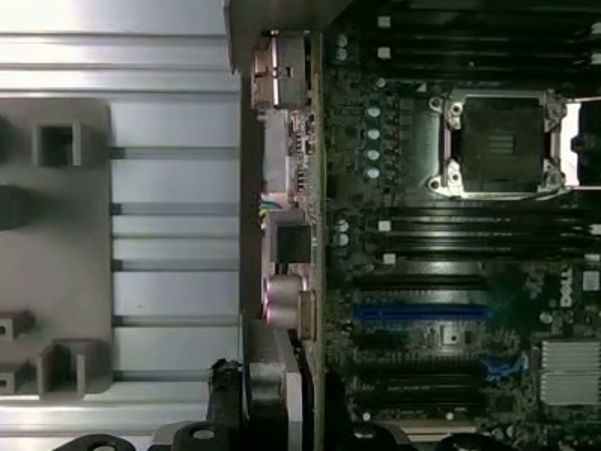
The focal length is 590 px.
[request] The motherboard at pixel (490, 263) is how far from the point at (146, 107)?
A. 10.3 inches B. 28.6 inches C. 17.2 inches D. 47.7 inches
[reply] A
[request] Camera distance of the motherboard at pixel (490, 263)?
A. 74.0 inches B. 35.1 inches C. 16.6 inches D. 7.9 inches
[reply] C
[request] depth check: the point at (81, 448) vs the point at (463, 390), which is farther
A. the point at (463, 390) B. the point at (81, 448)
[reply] A
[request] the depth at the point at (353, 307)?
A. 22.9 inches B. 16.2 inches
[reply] B
